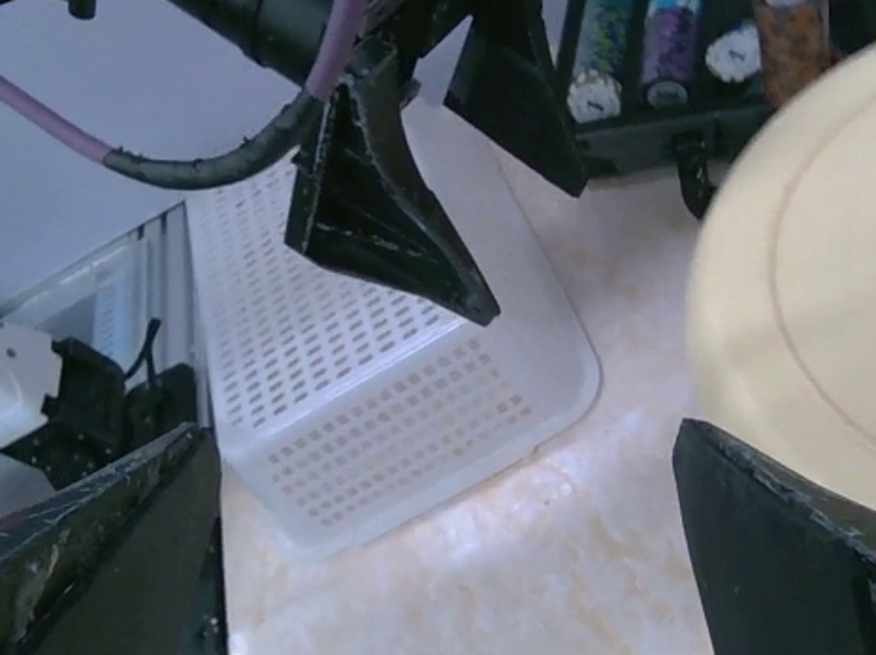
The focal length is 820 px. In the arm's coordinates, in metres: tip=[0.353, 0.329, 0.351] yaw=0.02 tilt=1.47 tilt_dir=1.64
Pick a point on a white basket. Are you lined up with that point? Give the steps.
White basket: pixel (387, 401)
Where the gripper would land if it went straight down: (583, 572)
Gap right in the image: about -0.160 m
Gap up in the image: about 0.171 m
Image right, in the arm's axes = (cos(yaw), sin(yaw)) = (cos(0.02), sin(0.02)) = (1.000, 0.020)
Image up, in the arm's axes = (-sin(yaw), cos(yaw)) = (-0.020, 1.000)
Move = gap right * image right + gap up * image up = -0.160 * (1.000, 0.020) + 0.171 * (-0.020, 1.000) = (-0.163, 0.168) m
Goal = tip + move = (0.353, 0.329) + (-0.163, 0.168) = (0.190, 0.497) m
Length of the move = sqrt((-0.163)^2 + 0.168^2) = 0.234 m
Lined up (within 0.02 m)? 0.234 >= 0.02, so no
